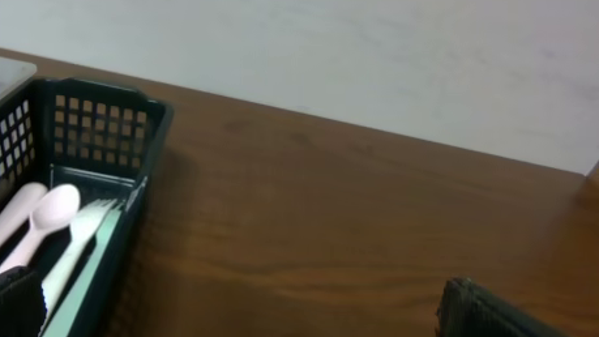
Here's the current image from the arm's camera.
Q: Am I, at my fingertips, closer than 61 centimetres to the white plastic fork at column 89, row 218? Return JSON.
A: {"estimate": true}
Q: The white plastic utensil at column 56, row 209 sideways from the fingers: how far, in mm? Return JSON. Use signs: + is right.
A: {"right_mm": -138}
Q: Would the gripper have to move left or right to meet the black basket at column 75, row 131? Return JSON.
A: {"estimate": "left"}
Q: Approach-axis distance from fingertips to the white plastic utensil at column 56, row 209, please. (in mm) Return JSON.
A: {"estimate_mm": 200}
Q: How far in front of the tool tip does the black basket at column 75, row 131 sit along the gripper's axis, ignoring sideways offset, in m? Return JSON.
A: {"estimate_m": 0.274}
